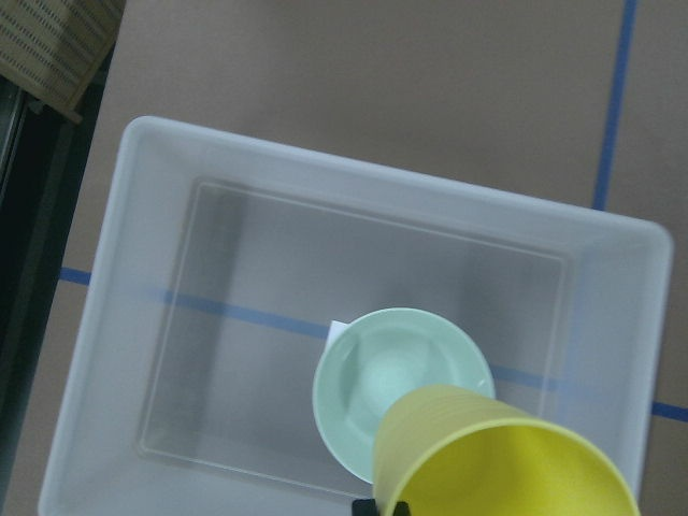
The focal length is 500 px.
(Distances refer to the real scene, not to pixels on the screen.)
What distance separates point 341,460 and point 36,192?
1.23 metres

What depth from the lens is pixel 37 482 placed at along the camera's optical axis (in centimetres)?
37.5

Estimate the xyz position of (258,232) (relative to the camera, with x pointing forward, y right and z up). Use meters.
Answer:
(0.386, -0.066, 0.022)

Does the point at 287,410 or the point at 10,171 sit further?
the point at 10,171

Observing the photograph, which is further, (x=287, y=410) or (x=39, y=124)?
(x=39, y=124)

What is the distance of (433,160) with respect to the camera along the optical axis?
0.39m

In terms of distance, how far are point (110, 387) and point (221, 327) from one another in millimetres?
88

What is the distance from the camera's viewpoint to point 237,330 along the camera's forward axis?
0.38m

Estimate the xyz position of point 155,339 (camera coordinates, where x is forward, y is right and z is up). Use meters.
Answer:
(0.380, -0.144, -0.059)

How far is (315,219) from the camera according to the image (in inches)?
15.22

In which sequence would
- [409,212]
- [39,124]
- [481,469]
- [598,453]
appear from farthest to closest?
[39,124] → [409,212] → [481,469] → [598,453]

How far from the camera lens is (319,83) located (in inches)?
15.57

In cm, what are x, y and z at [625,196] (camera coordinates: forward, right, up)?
(38.9, 21.9, 5.1)

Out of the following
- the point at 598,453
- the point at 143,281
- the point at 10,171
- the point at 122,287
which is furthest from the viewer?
the point at 10,171

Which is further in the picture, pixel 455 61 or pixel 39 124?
pixel 39 124

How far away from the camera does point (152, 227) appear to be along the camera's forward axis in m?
0.34

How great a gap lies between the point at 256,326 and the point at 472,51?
27.5cm

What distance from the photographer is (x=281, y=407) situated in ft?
1.24

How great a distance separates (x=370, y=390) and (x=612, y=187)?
0.804ft

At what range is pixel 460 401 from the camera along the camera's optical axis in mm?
194

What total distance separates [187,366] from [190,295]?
0.05 m

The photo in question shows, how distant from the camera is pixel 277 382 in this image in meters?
0.38

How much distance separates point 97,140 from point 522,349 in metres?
0.37
